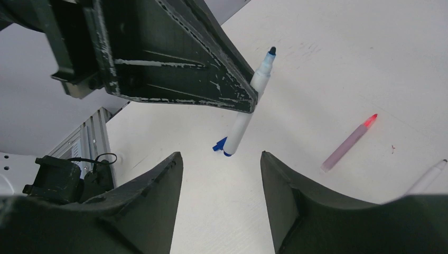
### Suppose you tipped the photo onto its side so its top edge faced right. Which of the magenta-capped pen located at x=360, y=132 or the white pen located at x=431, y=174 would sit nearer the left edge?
The white pen

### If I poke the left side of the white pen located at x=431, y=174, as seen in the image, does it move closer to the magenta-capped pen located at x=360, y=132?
No

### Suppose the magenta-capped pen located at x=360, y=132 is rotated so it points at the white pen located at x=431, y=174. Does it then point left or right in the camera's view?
Right

